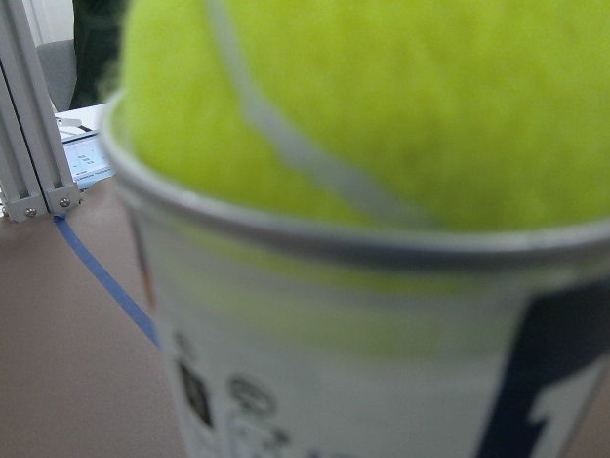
Give me the range from the camera to the ball at pixel (385,94).
101 mm
Which of these two is further from the camera: the spot at pixel (206,155), the spot at pixel (92,283)?
the spot at pixel (92,283)
Let me know the depth of the holder at pixel (337,366).
92 mm
Would you say the spot at pixel (379,271) lies more than 220 mm from where the camera is?
nope
